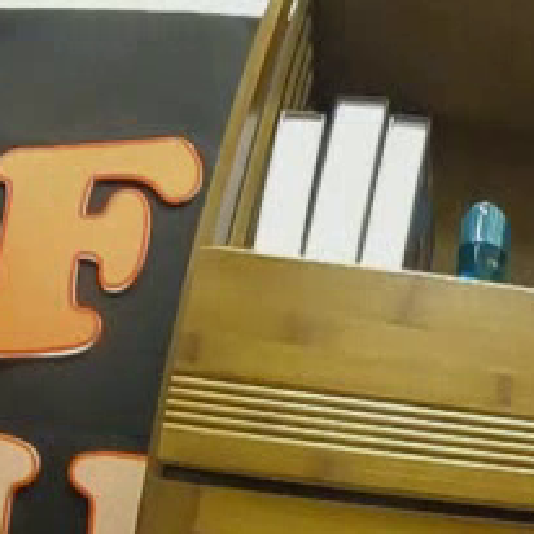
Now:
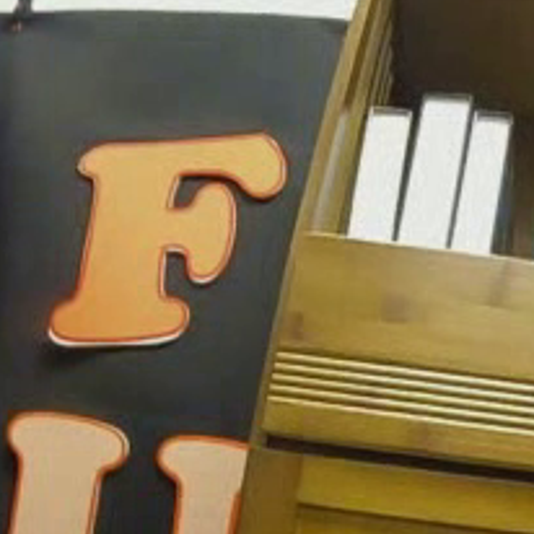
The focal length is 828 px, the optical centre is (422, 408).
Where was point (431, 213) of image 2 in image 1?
[341, 225]
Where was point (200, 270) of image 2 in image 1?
[113, 279]
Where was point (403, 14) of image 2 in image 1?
[323, 12]
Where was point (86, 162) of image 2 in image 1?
[0, 166]
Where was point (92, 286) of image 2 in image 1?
[2, 295]
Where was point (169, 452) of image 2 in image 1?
[81, 467]
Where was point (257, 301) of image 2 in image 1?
[165, 315]
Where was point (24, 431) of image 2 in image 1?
out of view
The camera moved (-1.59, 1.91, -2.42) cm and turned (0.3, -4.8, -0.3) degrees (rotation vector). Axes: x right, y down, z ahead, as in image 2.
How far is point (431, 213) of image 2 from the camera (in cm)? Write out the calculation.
In image 1: (341, 225)
Lens distortion: too large to triangulate
Estimated depth ≈ 62.8 cm
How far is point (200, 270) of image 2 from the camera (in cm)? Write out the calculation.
In image 1: (113, 279)
Lens distortion: too large to triangulate
Estimated depth ≈ 91.2 cm
